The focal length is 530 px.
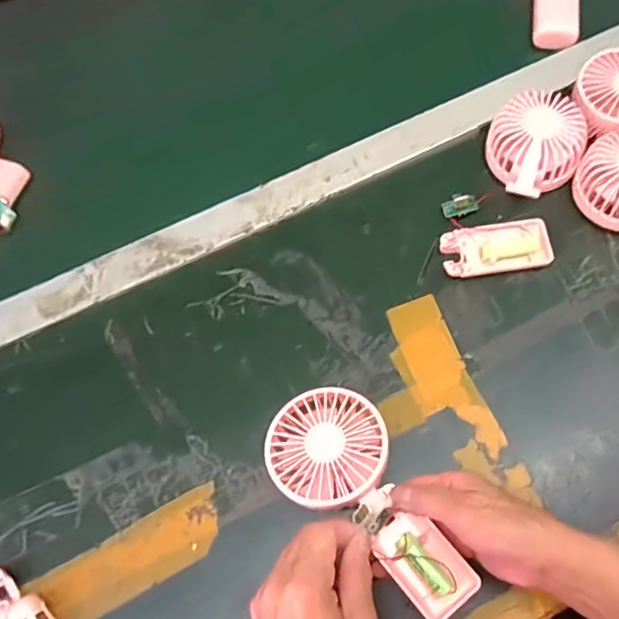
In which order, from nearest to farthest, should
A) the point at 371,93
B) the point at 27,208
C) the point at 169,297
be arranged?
the point at 169,297 < the point at 27,208 < the point at 371,93

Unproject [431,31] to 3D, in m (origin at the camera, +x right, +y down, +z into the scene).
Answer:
(0.217, -0.458, 0.961)

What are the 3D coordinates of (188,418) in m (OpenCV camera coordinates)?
(-0.095, 0.092, 0.445)

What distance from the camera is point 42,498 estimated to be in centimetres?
43.2

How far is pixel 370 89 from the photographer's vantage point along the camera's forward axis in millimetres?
1043

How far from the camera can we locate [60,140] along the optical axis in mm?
959

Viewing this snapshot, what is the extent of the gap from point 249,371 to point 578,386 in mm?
274

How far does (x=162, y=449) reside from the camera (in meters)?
0.435

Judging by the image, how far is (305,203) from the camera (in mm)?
518

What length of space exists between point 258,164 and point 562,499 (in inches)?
34.68

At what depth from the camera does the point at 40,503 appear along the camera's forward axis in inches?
16.92

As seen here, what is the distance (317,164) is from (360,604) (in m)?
0.385

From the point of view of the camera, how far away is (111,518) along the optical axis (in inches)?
16.29

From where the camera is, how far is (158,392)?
45.9 cm

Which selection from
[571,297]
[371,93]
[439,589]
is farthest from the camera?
[371,93]

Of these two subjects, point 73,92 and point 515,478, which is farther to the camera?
point 73,92

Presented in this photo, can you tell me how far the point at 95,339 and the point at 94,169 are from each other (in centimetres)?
59.4

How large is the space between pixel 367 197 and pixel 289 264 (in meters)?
0.097

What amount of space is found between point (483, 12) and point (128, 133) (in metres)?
0.613

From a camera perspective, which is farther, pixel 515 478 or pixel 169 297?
pixel 169 297

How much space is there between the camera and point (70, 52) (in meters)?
0.925

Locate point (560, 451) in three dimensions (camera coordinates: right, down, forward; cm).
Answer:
(20.0, 11.4, 38.8)

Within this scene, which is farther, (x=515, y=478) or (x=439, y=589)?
(x=515, y=478)
